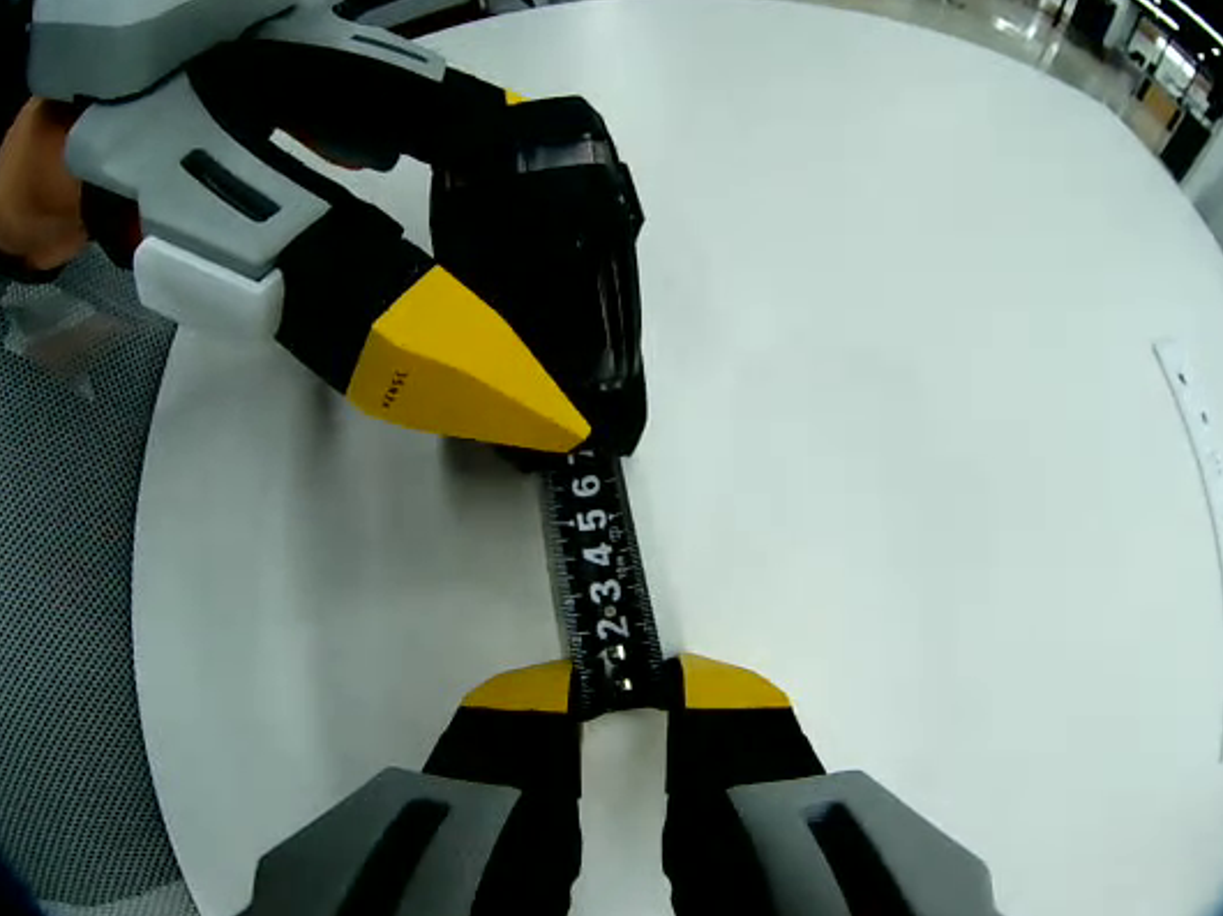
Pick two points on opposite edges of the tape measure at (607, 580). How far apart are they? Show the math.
Physical span ≈ 2.1 cm
Endpoints: (555, 589), (642, 575)
Span in pixels = √((642 - 555)² + (589 - 575)²) = 88 px
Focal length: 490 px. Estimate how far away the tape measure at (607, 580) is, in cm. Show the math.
Depth = focal length × physical span / span in pixels = 490 × 2.1 / 88 = 11.7 cm
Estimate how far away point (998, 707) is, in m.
0.108
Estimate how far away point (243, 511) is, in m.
0.142
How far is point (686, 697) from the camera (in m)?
0.084
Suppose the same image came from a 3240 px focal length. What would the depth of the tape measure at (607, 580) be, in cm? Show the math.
Depth = focal length × physical span / span in pixels = 3240 × 2.1 / 88 = 77.3 cm
